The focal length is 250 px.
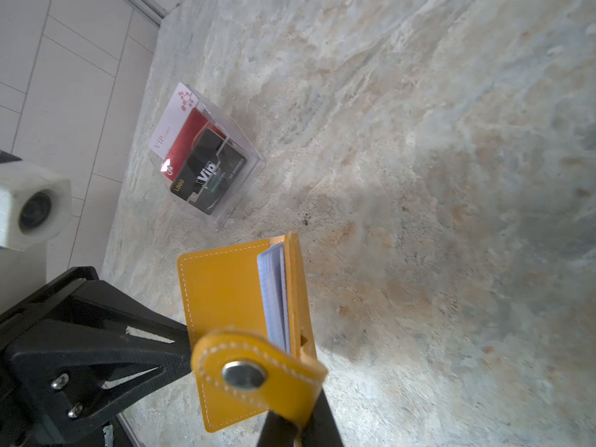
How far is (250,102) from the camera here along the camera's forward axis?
334 millimetres

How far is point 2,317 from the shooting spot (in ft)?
0.42

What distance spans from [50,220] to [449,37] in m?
0.28

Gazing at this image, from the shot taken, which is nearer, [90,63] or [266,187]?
[266,187]

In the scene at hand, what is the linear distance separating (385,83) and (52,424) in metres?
0.31

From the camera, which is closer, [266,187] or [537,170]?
[537,170]

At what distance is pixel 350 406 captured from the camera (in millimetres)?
179

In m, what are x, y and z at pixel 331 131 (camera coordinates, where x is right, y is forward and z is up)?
(0.031, 0.247, 0.081)

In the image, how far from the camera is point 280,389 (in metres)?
0.06

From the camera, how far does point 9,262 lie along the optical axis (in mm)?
125

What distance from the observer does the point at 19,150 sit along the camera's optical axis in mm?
491

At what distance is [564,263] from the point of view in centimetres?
13.6

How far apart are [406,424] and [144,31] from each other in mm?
851

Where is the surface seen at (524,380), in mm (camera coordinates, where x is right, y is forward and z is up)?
(124, 134, -80)

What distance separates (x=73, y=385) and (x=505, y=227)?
26.1 centimetres

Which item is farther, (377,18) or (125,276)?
(125,276)

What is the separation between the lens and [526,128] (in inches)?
6.29
